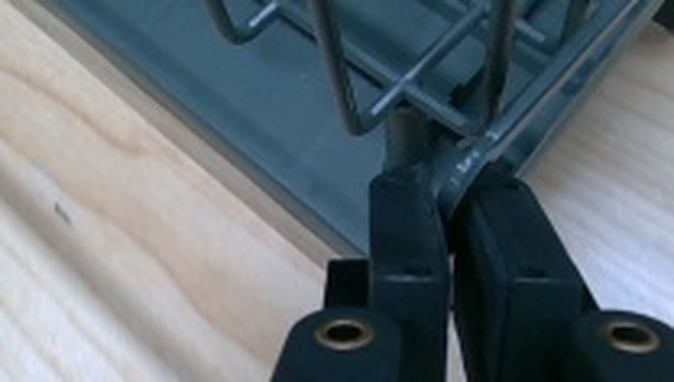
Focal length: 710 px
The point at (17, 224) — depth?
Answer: Roughly 16.1 cm
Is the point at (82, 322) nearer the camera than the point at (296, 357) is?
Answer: No
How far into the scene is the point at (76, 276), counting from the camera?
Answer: Roughly 15.4 cm
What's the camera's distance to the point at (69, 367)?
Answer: Roughly 14.6 cm
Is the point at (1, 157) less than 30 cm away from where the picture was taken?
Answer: Yes
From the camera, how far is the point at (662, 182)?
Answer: Roughly 14.7 cm
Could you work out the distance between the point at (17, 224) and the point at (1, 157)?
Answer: Roughly 1.9 cm
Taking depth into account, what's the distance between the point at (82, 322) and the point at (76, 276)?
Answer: Roughly 1.0 cm
